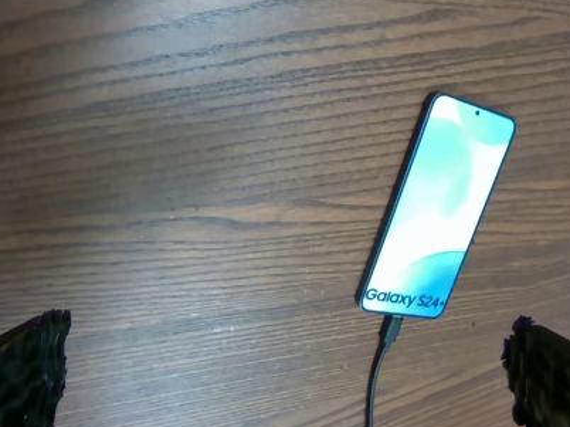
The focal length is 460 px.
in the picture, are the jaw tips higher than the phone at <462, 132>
no
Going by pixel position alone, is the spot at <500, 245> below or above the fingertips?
above
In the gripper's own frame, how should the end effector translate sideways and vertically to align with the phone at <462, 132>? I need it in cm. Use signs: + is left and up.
[-11.2, -3.4]
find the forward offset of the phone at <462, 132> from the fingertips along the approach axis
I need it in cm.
22.0
